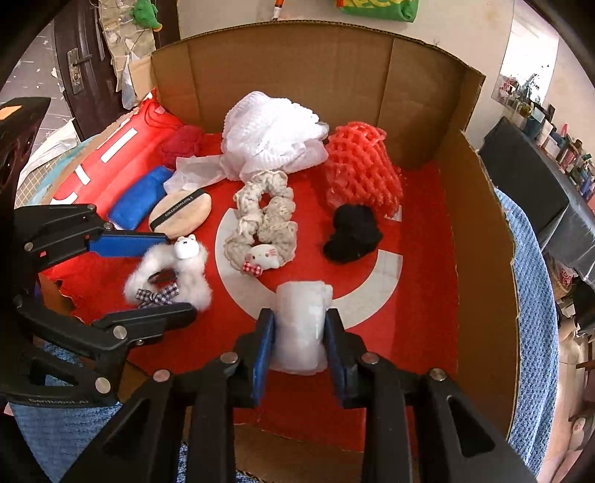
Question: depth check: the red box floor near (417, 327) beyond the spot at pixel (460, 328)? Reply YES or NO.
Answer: YES

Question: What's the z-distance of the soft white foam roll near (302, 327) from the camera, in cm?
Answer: 10.7 centimeters.

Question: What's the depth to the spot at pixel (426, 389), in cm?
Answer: Looks like 6.0 centimeters.

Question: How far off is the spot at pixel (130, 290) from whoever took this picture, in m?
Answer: It's 0.111 meters away.

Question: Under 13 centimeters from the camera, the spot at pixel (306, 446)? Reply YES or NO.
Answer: YES

